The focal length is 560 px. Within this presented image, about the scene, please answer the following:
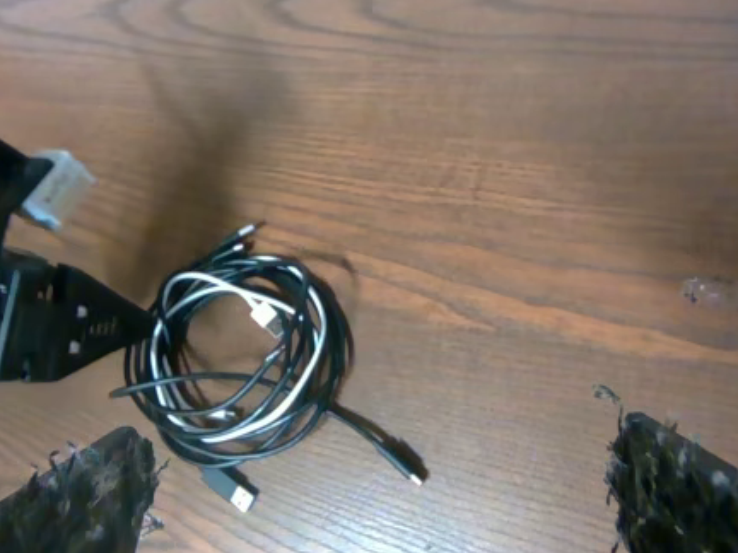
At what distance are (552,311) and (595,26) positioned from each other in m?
0.20

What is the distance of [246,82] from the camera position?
464mm

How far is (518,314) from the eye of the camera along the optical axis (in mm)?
334

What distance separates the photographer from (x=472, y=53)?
0.40 meters

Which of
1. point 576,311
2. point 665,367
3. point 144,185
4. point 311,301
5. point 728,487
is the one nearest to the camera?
point 728,487

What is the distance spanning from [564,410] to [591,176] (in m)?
0.14

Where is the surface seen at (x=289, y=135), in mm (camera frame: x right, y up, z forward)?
(-62, 110, 433)

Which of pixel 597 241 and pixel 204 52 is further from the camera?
pixel 204 52

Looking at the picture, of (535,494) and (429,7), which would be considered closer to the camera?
(535,494)

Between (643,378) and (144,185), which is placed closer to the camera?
(643,378)

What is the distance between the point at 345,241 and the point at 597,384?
0.606 feet

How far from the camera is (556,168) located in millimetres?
352

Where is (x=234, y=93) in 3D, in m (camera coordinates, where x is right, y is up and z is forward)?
(-0.113, 0.155, 0.465)

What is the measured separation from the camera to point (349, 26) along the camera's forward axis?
0.44 meters

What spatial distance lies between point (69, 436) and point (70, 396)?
3.0 cm

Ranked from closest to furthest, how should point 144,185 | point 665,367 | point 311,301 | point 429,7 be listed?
point 665,367 → point 311,301 → point 429,7 → point 144,185

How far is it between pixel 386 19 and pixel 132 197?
25.7cm

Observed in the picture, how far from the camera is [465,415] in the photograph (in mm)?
328

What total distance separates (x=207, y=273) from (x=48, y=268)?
0.11 meters

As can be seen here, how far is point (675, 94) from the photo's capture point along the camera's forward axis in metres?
0.34

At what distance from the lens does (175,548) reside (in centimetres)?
36.7

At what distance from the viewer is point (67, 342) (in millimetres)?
314

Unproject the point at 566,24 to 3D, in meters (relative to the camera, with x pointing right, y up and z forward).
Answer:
(0.136, 0.173, 0.378)
